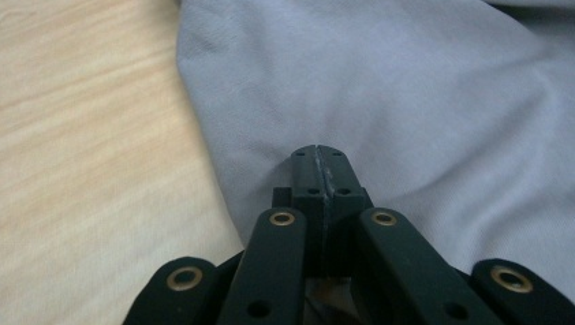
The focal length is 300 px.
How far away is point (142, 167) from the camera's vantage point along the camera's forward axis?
0.12 m

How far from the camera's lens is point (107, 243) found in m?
0.10

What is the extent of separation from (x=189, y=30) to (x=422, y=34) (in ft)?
0.40

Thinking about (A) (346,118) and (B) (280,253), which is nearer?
(B) (280,253)

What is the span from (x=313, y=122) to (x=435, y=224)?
0.06 meters

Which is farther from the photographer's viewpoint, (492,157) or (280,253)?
(492,157)

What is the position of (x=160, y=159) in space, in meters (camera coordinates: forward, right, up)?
(0.120, -0.052, 0.001)

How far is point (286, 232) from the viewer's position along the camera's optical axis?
67 millimetres

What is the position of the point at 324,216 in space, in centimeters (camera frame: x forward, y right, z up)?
(7.9, 1.0, -1.4)

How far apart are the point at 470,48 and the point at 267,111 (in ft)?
0.39

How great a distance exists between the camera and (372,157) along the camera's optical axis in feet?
0.37

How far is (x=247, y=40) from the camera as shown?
145mm

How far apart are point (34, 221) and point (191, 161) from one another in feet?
0.19

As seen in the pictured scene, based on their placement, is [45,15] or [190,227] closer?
[190,227]

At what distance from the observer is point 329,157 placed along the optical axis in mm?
98

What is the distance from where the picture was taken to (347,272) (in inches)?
3.15

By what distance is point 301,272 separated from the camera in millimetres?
56

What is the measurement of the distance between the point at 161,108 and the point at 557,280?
0.16 meters

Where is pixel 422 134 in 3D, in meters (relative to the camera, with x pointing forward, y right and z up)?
(0.119, 0.055, 0.011)

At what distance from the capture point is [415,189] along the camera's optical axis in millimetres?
105

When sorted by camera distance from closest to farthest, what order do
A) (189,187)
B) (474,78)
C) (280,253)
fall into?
1. (280,253)
2. (189,187)
3. (474,78)

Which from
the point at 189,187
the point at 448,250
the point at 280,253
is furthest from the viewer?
the point at 189,187

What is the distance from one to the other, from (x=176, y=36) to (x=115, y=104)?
4.4 cm
